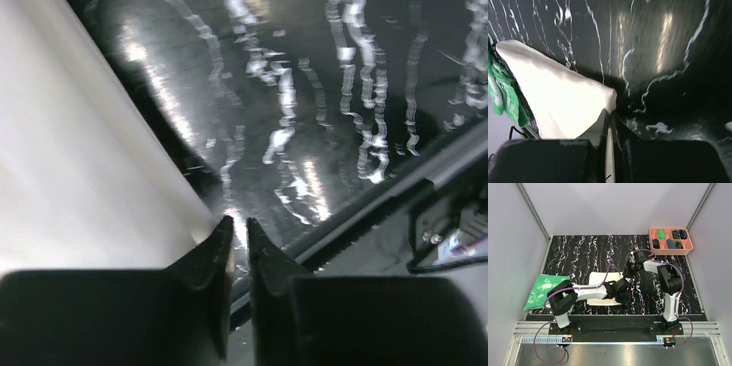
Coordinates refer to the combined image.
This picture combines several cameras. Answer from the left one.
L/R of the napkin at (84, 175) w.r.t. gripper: left
